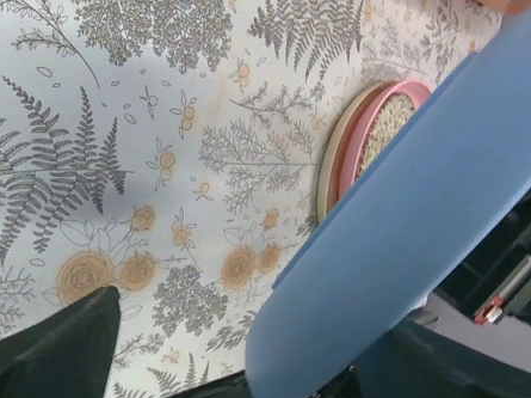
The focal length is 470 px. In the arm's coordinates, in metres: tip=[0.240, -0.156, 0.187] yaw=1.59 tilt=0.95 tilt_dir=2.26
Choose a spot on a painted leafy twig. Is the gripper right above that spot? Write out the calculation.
Painted leafy twig: pixel (143, 0)
Spot straight below the gripper: (232, 300)
Offset right in the picture: about 0.094 m (measured parallel to the ground, though from here the point appears left of the landing spot)
Offset up in the picture: about 0.109 m
Picture right, in the arm's axes = (cos(yaw), sin(yaw)) = (cos(1.59), sin(1.59)) = (-0.019, 1.000)
Picture up, in the arm's axes = (-sin(yaw), cos(yaw)) = (-1.000, -0.019)
Move = offset right * picture right + offset up * picture up = 0.094 * (-0.019, 1.000) + 0.109 * (-1.000, -0.019) = (-0.111, 0.092) m
Goal = tip + move = (0.240, -0.156) + (-0.111, 0.092) = (0.129, -0.064) m
Length of the move = sqrt((-0.111)^2 + 0.092^2) = 0.144 m
Lined up (within 0.02 m)? 0.144 >= 0.02, so no
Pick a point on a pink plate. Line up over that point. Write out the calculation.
Pink plate: pixel (417, 90)
Spot straight below the gripper: (232, 300)
Offset right in the picture: about 0.419 m
Offset up in the picture: about 0.053 m
Picture right, in the arm's axes = (cos(yaw), sin(yaw)) = (cos(1.59), sin(1.59)) = (-0.019, 1.000)
Picture up, in the arm's axes = (-sin(yaw), cos(yaw)) = (-1.000, -0.019)
Move = offset right * picture right + offset up * picture up = 0.419 * (-0.019, 1.000) + 0.053 * (-1.000, -0.019) = (-0.061, 0.418) m
Goal = tip + move = (0.240, -0.156) + (-0.061, 0.418) = (0.179, 0.262) m
Length of the move = sqrt((-0.061)^2 + 0.418^2) = 0.422 m
Lined up already (within 0.02 m)? 0.422 >= 0.02, so no
